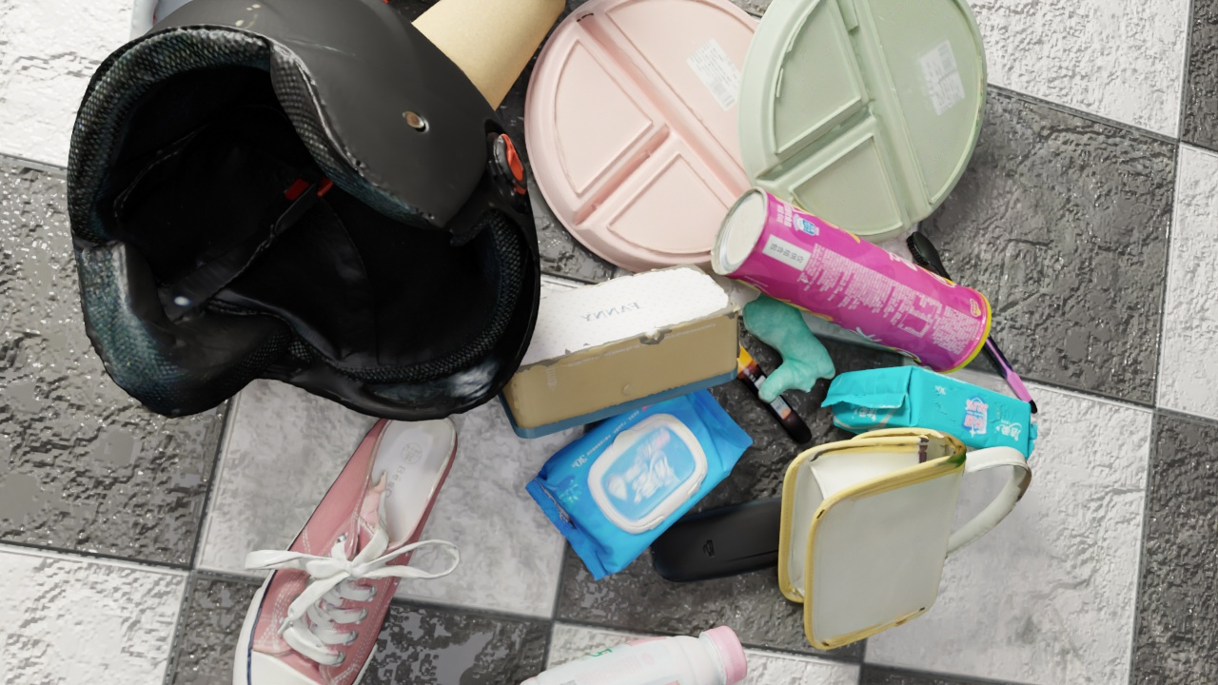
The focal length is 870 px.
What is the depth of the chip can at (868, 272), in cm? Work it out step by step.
Opposite edges: (721, 223), (984, 343)
Real span across the line of sight ≈ 21.9 cm
Span in the image = √((984 - 721)² + (343 - 223)²) = 289 px
Distance = focal length × real span / span in the image = 870 × 21.9 / 289 = 65.9 cm
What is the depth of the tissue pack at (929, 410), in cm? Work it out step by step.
Opposite edges: (825, 396), (1036, 425)
Real span across the line of sight ≈ 16.1 cm
Span in the image = √((1036 - 825)² + (425 - 396)²) = 213 px
Distance = focal length × real span / span in the image = 870 × 16.1 / 213 = 65.8 cm
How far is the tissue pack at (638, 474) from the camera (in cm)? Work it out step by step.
Opposite edges: (562, 536), (715, 398)
Real span across the line of sight ≈ 15.0 cm
Span in the image = √((715 - 562)² + (536 - 398)²) = 206 px
Distance = focal length × real span / span in the image = 870 × 15.0 / 206 = 63.3 cm
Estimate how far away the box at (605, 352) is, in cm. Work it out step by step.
Opposite edges: (500, 392), (738, 326)
Real span across the line of sight ≈ 17.3 cm
Span in the image = √((738 - 500)² + (392 - 326)²) = 247 px
Distance = focal length × real span / span in the image = 870 × 17.3 / 247 = 60.9 cm
